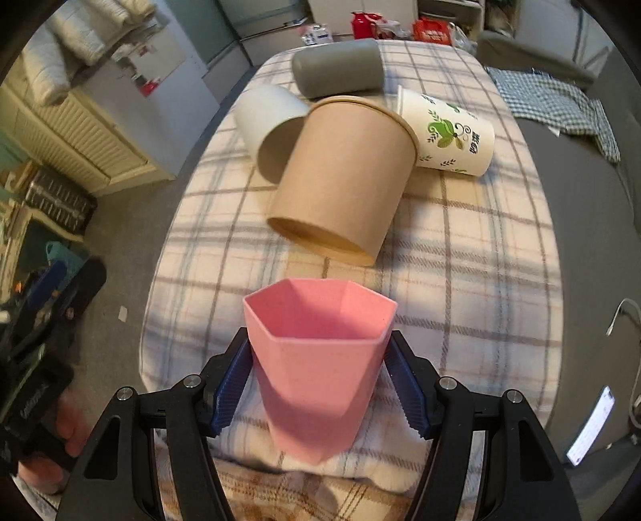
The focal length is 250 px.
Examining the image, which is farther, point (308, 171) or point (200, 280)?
point (200, 280)

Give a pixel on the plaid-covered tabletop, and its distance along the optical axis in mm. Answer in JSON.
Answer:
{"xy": [481, 281], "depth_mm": 155}

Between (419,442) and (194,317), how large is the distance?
0.208m

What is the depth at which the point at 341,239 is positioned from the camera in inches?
5.43

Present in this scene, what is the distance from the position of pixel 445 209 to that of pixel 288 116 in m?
0.142

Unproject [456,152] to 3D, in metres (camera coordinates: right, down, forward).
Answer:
(0.102, -0.087, 0.150)

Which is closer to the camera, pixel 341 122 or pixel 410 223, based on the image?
pixel 341 122

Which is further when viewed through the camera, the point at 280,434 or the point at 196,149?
the point at 196,149

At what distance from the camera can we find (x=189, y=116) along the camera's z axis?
1.039m

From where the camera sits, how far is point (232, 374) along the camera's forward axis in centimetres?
7.9

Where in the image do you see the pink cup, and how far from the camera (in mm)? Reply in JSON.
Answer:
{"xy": [321, 361], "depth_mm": 82}

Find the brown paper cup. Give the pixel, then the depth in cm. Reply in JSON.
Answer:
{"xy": [345, 176], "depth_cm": 12.4}

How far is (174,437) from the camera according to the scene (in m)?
0.045

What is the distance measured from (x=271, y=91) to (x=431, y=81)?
220 mm

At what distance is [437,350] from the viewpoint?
0.149 meters

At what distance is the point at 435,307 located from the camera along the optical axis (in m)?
0.159

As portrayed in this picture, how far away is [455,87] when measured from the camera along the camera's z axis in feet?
0.736

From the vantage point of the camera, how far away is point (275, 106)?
16.7cm

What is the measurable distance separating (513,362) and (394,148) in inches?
6.68

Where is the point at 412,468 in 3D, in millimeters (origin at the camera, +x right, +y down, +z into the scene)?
(59, 129, 113)
